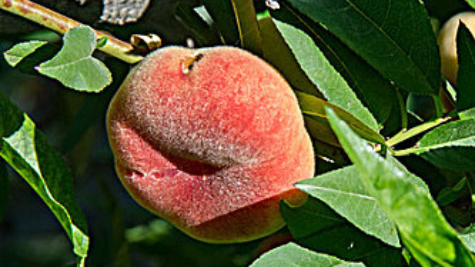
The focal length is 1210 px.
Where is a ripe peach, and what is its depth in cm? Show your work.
Position in the image: (210, 142)
Endpoints: (129, 74), (297, 202)
Span in the image = √((297 - 129)² + (202 - 74)²) = 211 px
True span ≈ 7.2 cm
Depth = focal length · true span / span in the image = 1210 · 7.2 / 211 = 41.3 cm
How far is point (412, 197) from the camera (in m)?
0.337
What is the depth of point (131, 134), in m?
0.417
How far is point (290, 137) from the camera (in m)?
0.415
